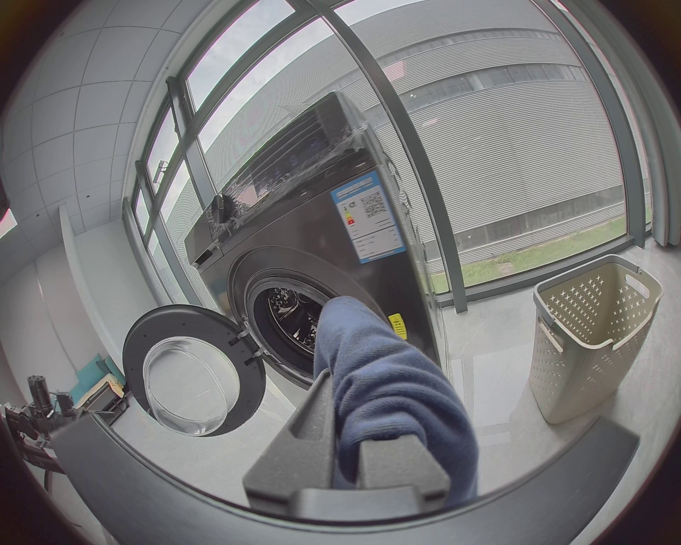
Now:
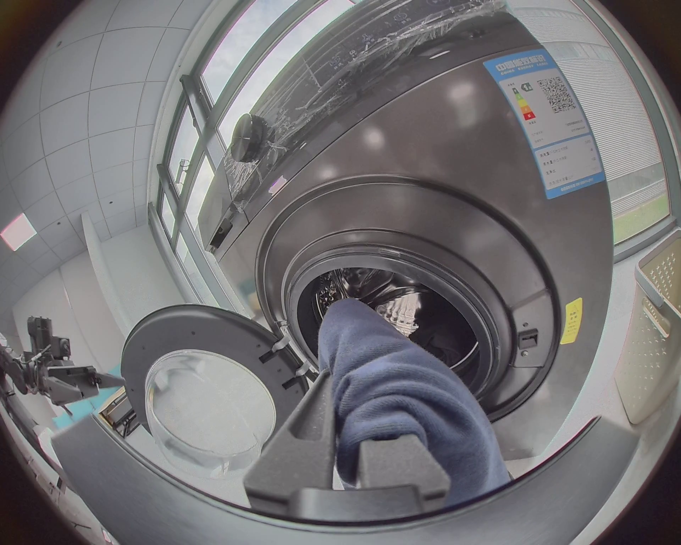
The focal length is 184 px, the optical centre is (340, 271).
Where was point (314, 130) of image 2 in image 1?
[256, 218]
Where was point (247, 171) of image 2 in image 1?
[222, 227]
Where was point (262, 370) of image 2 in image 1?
[230, 351]
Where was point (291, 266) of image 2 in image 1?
[249, 283]
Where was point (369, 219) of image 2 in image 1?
[285, 265]
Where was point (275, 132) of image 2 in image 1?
[237, 213]
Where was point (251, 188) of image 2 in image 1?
[225, 237]
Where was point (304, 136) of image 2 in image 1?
[250, 220]
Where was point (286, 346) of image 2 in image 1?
[247, 334]
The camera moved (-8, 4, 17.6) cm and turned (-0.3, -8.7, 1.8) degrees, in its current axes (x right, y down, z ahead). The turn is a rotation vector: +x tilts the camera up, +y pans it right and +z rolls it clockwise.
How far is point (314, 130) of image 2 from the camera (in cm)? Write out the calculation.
In image 1: (256, 218)
Lens distortion: too large to triangulate
Estimated depth ~ 14.4 cm
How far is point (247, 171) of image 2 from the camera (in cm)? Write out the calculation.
In image 1: (222, 227)
Lens distortion: too large to triangulate
Estimated depth ~ 20.1 cm
